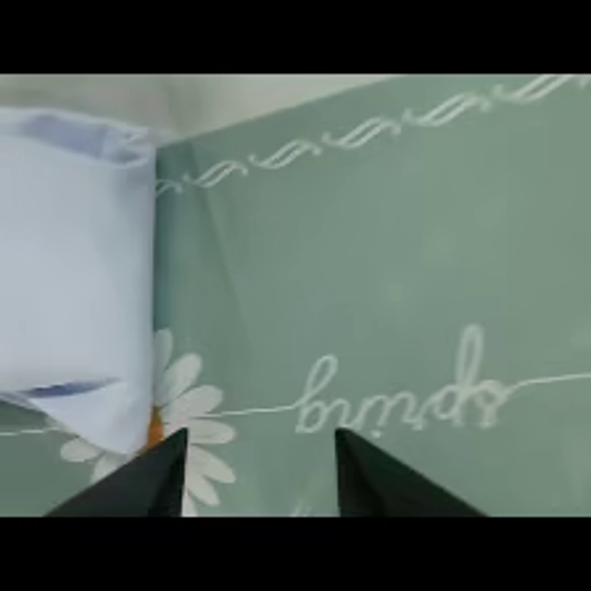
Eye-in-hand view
Input: In terms of distance from the camera, does point (555, 201) exceed point (114, 370)?
Output: No.
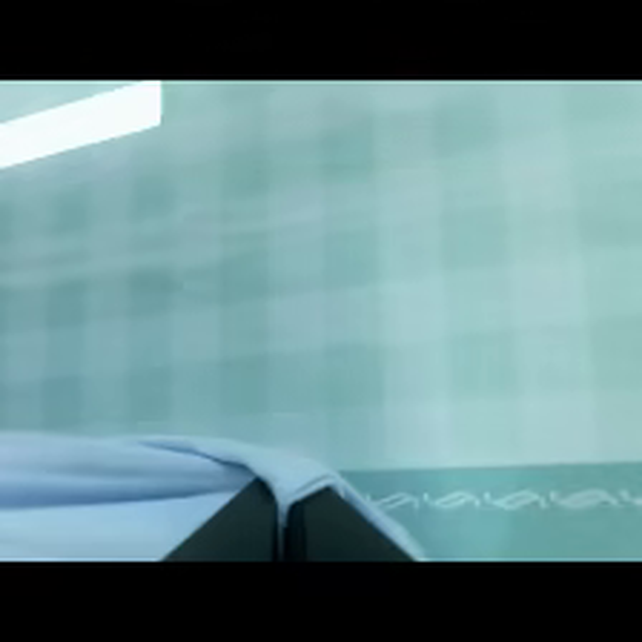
Input: In terms of distance from the camera, does point (98, 242) exceed point (322, 379)?
Output: Yes.
